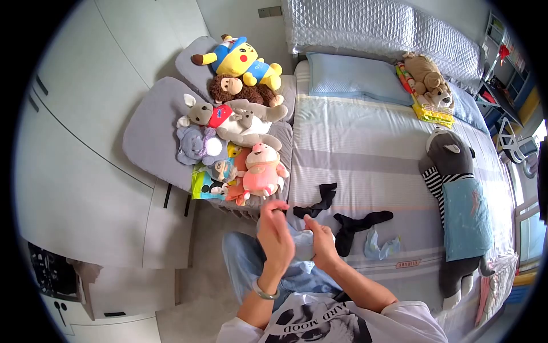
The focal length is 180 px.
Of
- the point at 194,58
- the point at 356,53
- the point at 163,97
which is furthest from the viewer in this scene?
the point at 356,53

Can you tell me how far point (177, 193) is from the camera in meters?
0.928

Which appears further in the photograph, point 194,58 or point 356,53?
point 356,53

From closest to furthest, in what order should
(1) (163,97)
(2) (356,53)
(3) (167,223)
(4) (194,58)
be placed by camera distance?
(1) (163,97), (4) (194,58), (3) (167,223), (2) (356,53)

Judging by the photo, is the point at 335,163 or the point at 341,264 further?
the point at 335,163

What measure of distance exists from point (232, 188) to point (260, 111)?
33.3 cm

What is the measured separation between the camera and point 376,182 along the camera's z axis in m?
0.688

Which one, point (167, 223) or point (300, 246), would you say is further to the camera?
point (167, 223)

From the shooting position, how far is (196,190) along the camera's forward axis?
0.612 m

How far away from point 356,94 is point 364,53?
1.354 feet

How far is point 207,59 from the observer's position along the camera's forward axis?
0.652 m

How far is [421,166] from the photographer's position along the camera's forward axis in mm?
663

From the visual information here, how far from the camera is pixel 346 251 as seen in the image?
0.572 meters

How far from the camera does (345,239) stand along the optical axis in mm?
581

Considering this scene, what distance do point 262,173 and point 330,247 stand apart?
36.9 cm

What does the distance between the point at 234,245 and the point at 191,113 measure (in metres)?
0.504

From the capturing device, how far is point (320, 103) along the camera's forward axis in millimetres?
866

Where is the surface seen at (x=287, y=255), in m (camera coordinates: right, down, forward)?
(0.007, 0.142, 0.313)

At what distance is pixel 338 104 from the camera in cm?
86.7

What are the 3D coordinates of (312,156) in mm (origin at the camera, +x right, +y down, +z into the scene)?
(123, -106, 753)

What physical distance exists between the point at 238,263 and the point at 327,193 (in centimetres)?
42.9

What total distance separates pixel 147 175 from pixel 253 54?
0.846m

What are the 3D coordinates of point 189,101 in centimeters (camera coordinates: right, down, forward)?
(-34.2, -28.6, 52.2)
